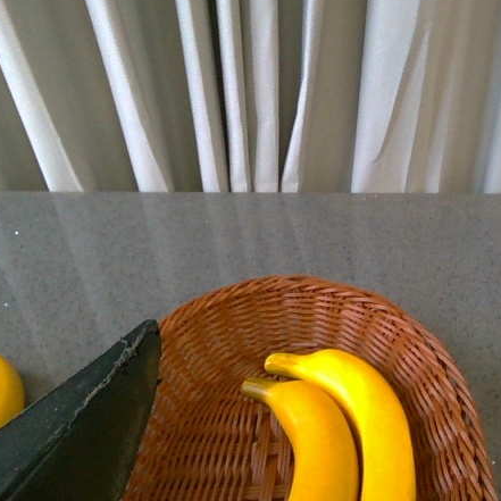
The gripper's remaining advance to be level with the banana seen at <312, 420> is 11.1 centimeters.
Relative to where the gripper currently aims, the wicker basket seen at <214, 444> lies 7.6 centimeters left and 21.2 centimeters down.
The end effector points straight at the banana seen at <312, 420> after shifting 0.7 centimeters left and 17.5 centimeters down.
